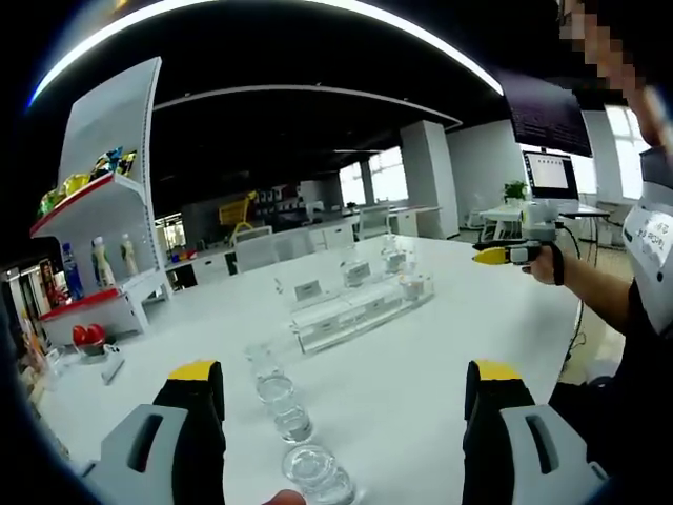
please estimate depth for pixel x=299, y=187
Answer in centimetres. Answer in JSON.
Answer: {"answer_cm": 526.4}
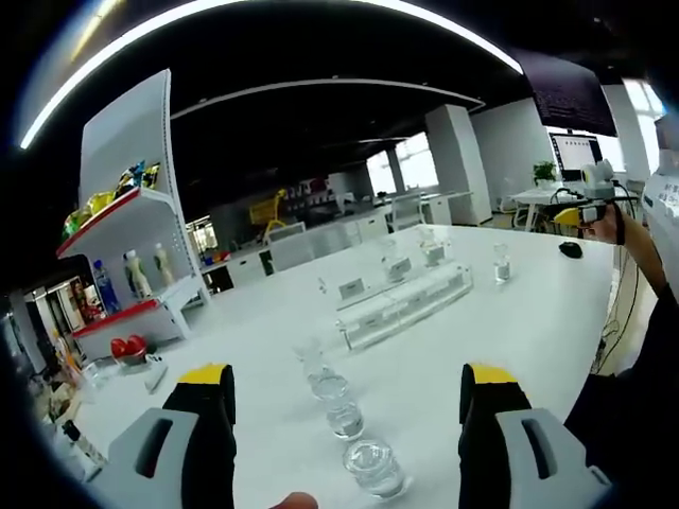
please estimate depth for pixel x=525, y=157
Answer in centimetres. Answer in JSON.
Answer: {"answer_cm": 327.8}
